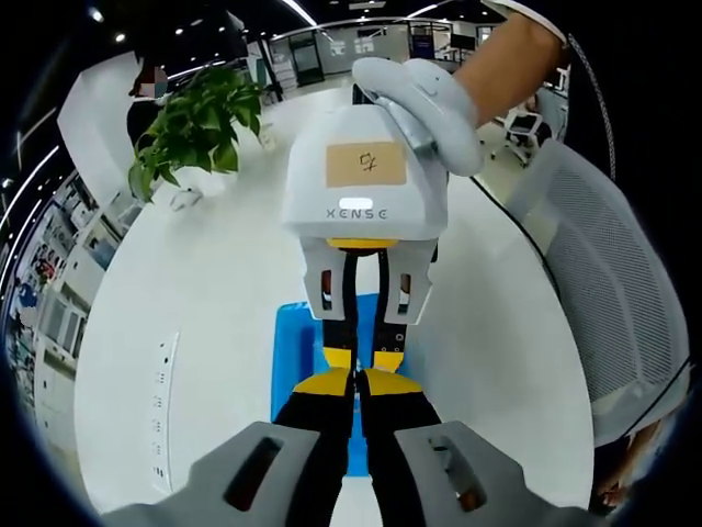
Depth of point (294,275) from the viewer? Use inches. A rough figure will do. 13in
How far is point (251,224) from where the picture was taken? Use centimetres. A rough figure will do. 41cm
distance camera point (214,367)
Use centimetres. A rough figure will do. 25cm
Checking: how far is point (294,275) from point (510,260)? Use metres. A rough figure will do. 0.31m
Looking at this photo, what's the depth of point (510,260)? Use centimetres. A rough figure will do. 28cm
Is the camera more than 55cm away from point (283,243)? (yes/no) No
